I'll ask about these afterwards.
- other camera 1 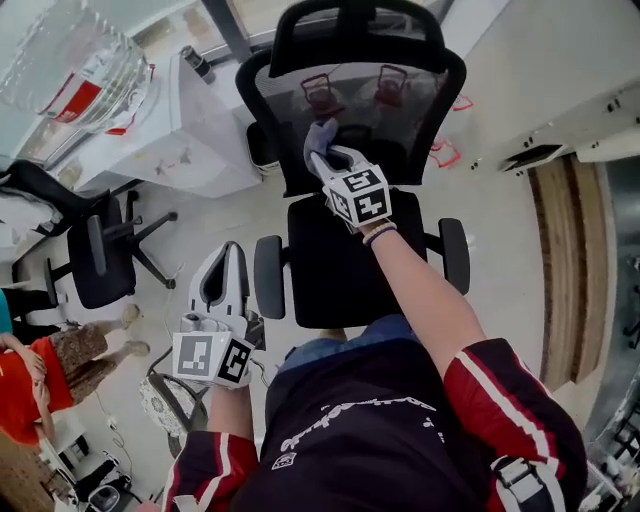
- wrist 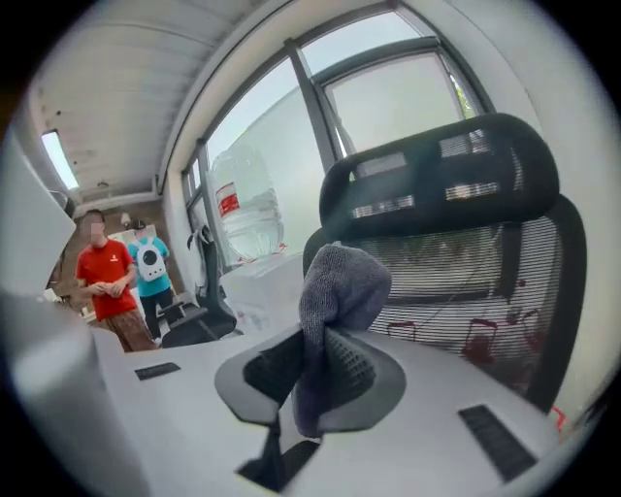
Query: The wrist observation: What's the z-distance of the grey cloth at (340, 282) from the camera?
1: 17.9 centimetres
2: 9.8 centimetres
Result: 2: 9.8 centimetres
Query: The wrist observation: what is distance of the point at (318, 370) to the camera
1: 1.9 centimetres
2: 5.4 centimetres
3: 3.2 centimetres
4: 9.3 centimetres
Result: 4: 9.3 centimetres
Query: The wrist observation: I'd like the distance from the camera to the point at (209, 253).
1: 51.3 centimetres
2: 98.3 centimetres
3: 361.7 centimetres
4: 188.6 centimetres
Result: 2: 98.3 centimetres
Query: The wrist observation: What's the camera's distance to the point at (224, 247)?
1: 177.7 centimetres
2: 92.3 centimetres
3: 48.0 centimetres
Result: 1: 177.7 centimetres
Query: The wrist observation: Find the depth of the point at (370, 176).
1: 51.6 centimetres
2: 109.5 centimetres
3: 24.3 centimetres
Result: 3: 24.3 centimetres
